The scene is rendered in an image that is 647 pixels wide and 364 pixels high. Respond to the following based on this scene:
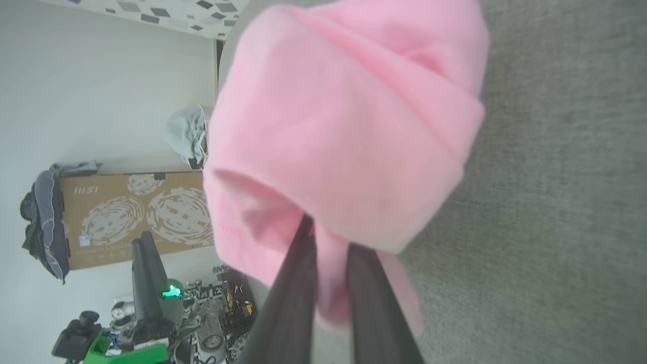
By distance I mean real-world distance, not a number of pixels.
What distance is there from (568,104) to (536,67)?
0.018m

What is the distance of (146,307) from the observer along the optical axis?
0.252 m

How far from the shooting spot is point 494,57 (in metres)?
0.102

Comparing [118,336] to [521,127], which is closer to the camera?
[521,127]

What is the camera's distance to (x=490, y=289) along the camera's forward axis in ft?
0.368

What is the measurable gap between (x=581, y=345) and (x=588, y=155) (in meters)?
0.070

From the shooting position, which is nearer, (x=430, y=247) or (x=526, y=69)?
(x=526, y=69)

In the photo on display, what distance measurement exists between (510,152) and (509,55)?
3.9 centimetres

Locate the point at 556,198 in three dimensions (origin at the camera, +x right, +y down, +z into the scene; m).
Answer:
(0.086, 0.007, 0.090)

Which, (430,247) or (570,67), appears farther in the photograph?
(430,247)

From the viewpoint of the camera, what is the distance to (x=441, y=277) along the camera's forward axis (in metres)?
0.130

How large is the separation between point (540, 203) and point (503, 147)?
2.6cm

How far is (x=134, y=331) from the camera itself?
0.243 metres

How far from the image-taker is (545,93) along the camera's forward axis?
0.091 m

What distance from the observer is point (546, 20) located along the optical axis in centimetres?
8.9

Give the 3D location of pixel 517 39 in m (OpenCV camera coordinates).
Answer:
(0.076, -0.056, 0.096)

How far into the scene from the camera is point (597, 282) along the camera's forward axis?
0.271ft
